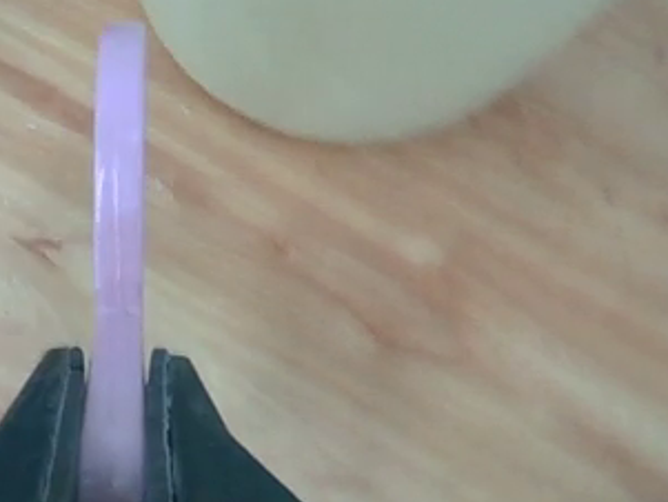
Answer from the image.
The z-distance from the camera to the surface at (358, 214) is 45.9cm.
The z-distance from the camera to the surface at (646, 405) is 46.4cm.
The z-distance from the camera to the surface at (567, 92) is 49.3cm.
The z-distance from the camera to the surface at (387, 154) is 46.9cm.
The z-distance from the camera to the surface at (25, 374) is 41.1cm.
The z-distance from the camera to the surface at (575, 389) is 45.9cm.
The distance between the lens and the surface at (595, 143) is 48.9cm.
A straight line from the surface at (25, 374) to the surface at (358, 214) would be 17.1cm long.
